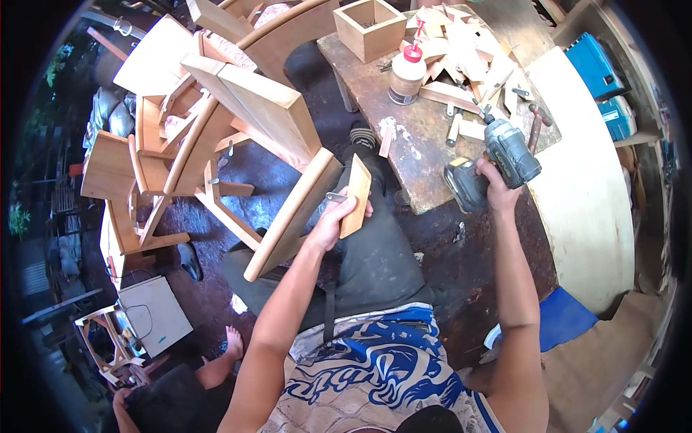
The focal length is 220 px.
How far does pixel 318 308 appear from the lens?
1.831 ft

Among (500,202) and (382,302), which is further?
(382,302)

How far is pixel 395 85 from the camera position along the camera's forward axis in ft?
1.350

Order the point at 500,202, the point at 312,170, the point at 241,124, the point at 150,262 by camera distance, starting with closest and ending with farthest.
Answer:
the point at 500,202
the point at 312,170
the point at 241,124
the point at 150,262

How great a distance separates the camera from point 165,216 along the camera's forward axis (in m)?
1.303

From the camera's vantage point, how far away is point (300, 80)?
1.046 meters

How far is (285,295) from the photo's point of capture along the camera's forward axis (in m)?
0.369

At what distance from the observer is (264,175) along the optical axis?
1.105m

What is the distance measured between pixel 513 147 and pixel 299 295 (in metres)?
0.424

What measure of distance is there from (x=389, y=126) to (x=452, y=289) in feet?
2.985

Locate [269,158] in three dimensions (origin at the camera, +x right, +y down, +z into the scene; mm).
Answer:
(-421, -363, 1085)

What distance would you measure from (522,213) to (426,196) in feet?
2.954

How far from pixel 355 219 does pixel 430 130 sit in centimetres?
30.9

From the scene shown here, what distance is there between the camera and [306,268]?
39.7 centimetres

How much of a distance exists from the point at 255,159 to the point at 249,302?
0.826 metres

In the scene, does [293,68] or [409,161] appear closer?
[409,161]

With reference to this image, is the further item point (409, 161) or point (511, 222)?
point (409, 161)

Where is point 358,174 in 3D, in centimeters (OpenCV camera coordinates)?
(1.6, -8.7, 35.8)

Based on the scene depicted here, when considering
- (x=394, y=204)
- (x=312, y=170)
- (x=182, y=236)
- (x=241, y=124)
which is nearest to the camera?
(x=312, y=170)

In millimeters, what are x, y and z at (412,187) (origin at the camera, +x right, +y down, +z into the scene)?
(150, -94, 504)

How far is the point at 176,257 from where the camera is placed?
4.197 ft

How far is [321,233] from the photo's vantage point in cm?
38.8

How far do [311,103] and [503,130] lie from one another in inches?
40.28
